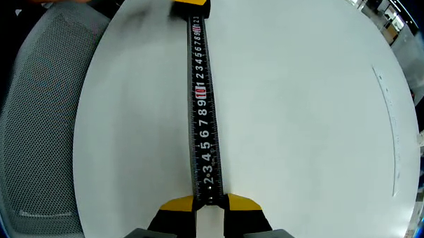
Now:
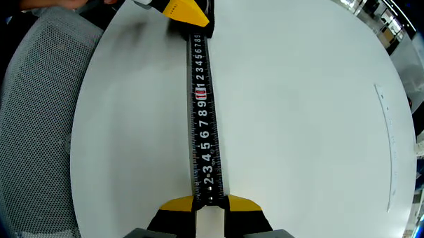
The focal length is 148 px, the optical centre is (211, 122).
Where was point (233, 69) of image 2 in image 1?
[229, 42]
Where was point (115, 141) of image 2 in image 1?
[118, 109]
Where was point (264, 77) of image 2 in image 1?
[258, 49]
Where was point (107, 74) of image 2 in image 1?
[114, 54]
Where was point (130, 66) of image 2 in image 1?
[136, 45]
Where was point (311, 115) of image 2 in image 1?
[305, 82]
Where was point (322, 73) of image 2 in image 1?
[315, 48]
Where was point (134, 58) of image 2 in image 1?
[139, 38]
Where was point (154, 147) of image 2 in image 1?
[154, 110]
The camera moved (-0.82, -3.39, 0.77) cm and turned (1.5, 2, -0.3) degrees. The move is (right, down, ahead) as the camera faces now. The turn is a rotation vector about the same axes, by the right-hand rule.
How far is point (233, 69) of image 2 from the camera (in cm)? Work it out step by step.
In image 1: (229, 42)
Lens distortion: too large to triangulate
Estimated depth ~ 15.7 cm
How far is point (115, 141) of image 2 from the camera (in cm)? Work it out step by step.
In image 1: (118, 109)
Lens distortion: too large to triangulate
Estimated depth ~ 14.0 cm
